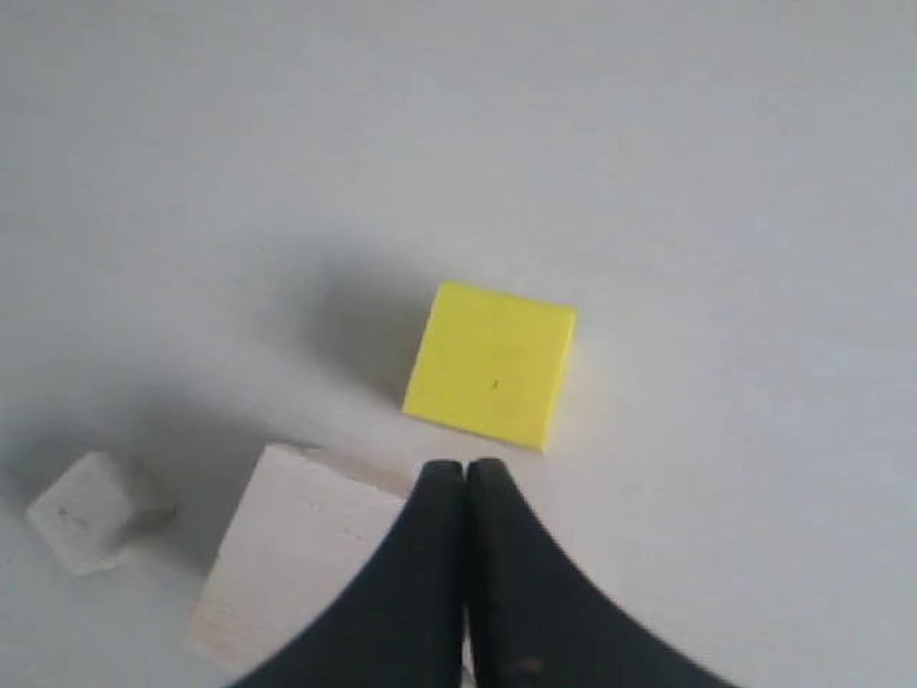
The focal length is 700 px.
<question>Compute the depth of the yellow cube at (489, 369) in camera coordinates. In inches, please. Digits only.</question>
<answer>11.4</answer>
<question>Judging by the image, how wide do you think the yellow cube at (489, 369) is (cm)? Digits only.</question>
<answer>6.0</answer>
